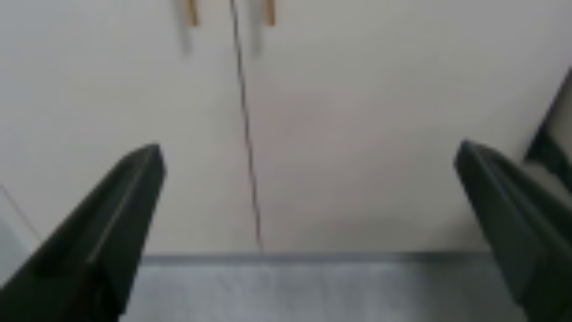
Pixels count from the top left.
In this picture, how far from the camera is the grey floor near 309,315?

727 millimetres

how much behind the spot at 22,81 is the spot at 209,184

124 millimetres

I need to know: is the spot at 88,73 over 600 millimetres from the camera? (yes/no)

No

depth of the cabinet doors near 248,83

475 millimetres

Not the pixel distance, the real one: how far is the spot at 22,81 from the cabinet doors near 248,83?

266 millimetres

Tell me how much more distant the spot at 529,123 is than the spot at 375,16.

101 millimetres

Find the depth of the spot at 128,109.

495 millimetres

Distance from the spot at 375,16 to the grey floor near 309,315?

535 millimetres

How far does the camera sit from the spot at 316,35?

437 millimetres

